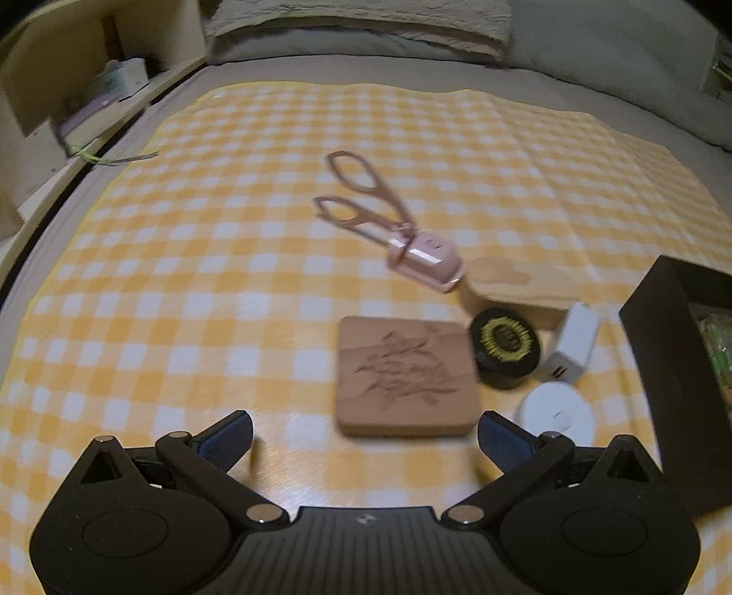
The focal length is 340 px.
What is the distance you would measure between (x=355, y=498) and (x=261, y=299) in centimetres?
13.4

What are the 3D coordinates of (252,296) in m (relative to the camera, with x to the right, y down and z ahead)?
(-0.073, -0.025, 0.213)

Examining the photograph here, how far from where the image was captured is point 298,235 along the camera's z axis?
0.250 m

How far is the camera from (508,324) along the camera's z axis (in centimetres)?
19.5

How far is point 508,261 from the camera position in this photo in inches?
8.65

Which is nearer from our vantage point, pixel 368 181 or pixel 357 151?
pixel 368 181

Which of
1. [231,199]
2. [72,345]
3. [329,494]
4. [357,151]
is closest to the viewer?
[329,494]

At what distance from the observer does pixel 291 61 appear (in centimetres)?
56.0

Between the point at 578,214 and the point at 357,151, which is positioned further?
the point at 357,151

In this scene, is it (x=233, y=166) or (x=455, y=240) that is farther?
(x=233, y=166)

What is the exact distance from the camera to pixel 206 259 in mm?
229

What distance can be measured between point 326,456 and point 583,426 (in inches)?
5.67

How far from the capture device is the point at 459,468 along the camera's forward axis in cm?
16.3

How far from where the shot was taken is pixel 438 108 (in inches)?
16.45

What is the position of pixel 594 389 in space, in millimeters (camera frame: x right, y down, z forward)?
(152, 36, 188)

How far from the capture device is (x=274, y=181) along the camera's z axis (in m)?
0.291

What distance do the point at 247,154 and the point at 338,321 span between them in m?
0.244

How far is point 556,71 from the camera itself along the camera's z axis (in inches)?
23.66

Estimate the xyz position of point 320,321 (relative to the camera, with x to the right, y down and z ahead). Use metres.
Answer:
(-0.027, -0.008, 0.207)

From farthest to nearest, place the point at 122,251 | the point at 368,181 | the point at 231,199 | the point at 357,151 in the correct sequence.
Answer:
the point at 357,151 > the point at 368,181 > the point at 231,199 > the point at 122,251

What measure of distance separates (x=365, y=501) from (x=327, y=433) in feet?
0.131

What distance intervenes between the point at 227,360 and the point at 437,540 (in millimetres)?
163

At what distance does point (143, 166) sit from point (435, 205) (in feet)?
1.102
